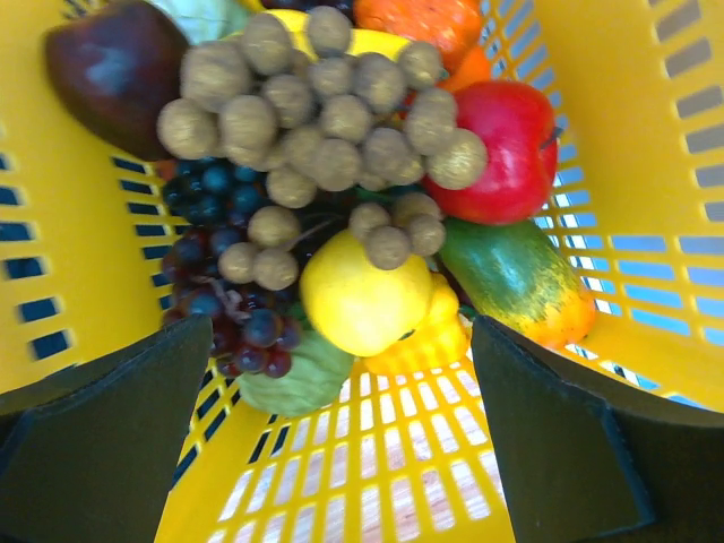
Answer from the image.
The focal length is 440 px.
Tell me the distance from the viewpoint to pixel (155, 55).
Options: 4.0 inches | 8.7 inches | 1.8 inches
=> 8.7 inches
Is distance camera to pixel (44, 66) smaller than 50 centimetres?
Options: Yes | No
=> Yes
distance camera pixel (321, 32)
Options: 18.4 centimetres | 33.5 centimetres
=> 18.4 centimetres
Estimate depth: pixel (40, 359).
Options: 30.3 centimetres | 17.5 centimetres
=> 17.5 centimetres
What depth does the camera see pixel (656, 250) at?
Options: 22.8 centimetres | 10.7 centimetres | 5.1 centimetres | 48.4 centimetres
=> 22.8 centimetres
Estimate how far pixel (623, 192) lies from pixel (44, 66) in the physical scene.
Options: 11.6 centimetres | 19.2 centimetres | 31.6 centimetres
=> 31.6 centimetres
